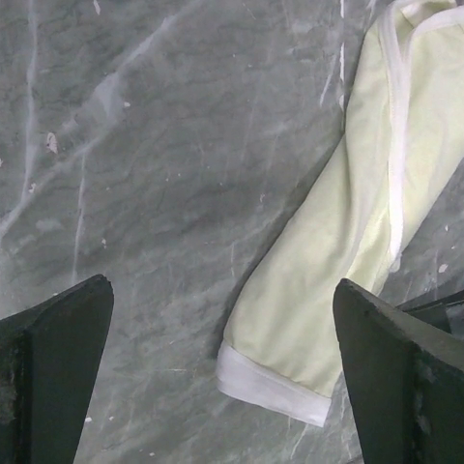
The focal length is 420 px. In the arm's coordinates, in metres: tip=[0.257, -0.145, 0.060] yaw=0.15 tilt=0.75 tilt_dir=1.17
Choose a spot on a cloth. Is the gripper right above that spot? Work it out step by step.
Cloth: pixel (442, 50)
Going straight down, the gripper lands at: (176, 246)
Gap right in the picture: about 0.131 m
Gap up in the picture: about 0.091 m
Picture right, in the arm's axes = (cos(yaw), sin(yaw)) = (cos(0.15), sin(0.15)) = (0.989, 0.149)
Picture up, in the arm's axes = (-sin(yaw), cos(yaw)) = (-0.149, 0.989)
Move = gap right * picture right + gap up * picture up = 0.131 * (0.989, 0.149) + 0.091 * (-0.149, 0.989) = (0.116, 0.110) m
Target = tip + move = (0.257, -0.145) + (0.116, 0.110) = (0.373, -0.035) m
Distance to move = sqrt(0.116^2 + 0.110^2) = 0.160 m
Lined up (within 0.02 m)? 0.160 >= 0.02, so no
